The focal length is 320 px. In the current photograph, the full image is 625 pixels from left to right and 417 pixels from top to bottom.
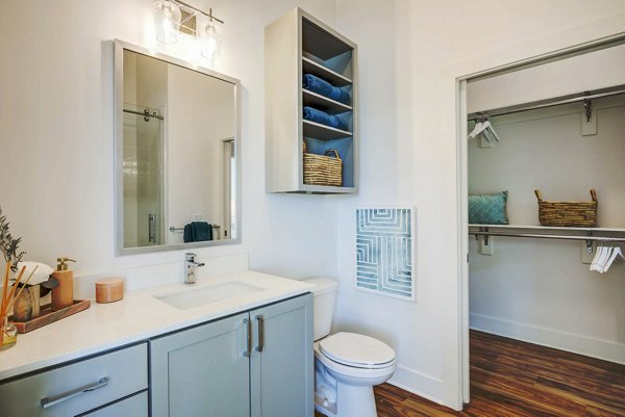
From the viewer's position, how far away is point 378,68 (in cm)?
232

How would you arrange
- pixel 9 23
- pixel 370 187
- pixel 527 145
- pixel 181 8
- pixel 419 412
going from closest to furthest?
pixel 9 23, pixel 181 8, pixel 419 412, pixel 370 187, pixel 527 145

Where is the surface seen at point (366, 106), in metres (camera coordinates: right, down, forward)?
(0.40, -0.76, 2.39)

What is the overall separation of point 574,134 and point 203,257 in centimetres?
308

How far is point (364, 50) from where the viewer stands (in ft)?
7.91

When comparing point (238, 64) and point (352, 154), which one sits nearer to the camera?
point (238, 64)

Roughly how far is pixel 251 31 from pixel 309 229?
1.33 m

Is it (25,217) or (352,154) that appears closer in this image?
(25,217)

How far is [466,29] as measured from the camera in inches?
75.4

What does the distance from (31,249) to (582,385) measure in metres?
3.26

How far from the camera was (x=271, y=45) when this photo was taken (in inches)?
77.9

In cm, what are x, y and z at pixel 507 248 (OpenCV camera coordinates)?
(185, 37, 304)

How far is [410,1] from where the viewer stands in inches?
83.9

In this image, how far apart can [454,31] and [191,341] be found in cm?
217

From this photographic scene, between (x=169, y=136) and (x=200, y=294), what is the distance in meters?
0.80

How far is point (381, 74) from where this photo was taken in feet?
7.55

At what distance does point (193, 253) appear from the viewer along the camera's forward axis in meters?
1.69

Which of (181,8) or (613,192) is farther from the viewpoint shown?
(613,192)

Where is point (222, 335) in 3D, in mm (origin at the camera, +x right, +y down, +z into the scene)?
(-337, 475, 1203)

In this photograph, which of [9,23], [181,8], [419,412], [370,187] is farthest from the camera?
[370,187]

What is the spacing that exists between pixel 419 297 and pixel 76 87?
215 centimetres

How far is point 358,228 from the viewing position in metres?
2.43

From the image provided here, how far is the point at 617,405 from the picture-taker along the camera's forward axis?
198 centimetres
